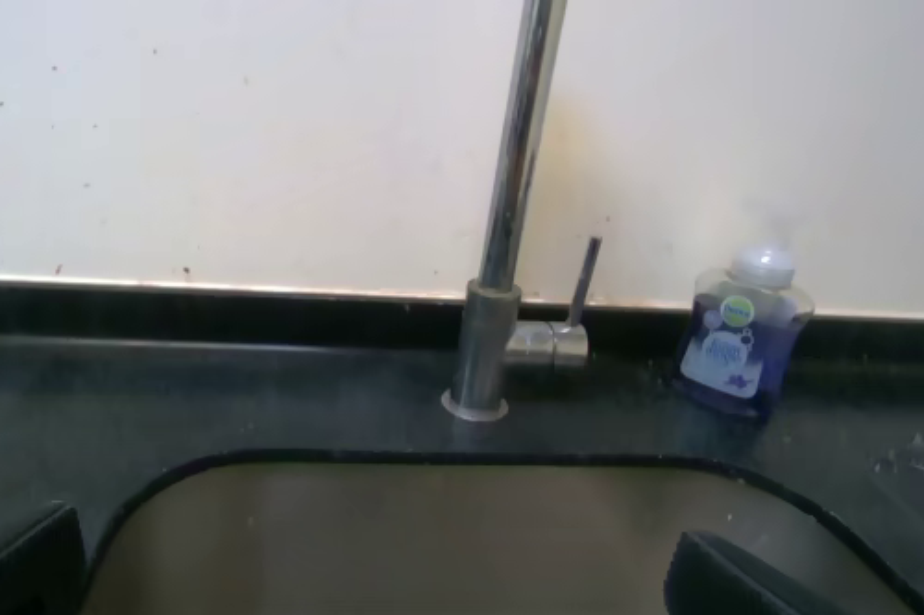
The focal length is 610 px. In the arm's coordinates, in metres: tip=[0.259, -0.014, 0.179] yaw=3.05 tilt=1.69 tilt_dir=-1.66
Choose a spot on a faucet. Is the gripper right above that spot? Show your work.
Faucet: at (501, 342)
Spot straight below the gripper: below the image
Error right in the image ≈ 0.062 m
Error up in the image ≈ 0.260 m
Image right, in the arm's axes = (cos(yaw), sin(yaw)) = (cos(3.05), sin(3.05)) = (-0.996, 0.091)
Image up, in the arm's axes = (-sin(yaw), cos(yaw)) = (-0.091, -0.996)
Move = error right × image right + error up × image up = 0.062 × (-0.996, 0.091) + 0.260 × (-0.091, -0.996) = (-0.085, -0.253) m
Target = tip + move = (0.259, -0.014) + (-0.085, -0.253) = (0.174, -0.267) m
Distance to move = √((-0.085)² + (-0.253)²) = 0.267 m
Lined up (within 0.02 m)? 0.267 ≥ 0.02, so no
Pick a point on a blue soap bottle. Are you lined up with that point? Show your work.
Blue soap bottle: at (753, 311)
Spot straight below the gripper: below the image
Error right in the image ≈ 0.228 m
Error up in the image ≈ 0.298 m
Image right, in the arm's axes = (cos(yaw), sin(yaw)) = (cos(3.05), sin(3.05)) = (-0.996, 0.091)
Image up, in the arm's axes = (-sin(yaw), cos(yaw)) = (-0.091, -0.996)
Move = error right × image right + error up × image up = 0.228 × (-0.996, 0.091) + 0.298 × (-0.091, -0.996) = (-0.254, -0.276) m
Target = tip + move = (0.259, -0.014) + (-0.254, -0.276) = (0.005, -0.290) m
Distance to move = √((-0.254)² + (-0.276)²) = 0.375 m
Lined up (within 0.02 m)? 0.375 ≥ 0.02, so no
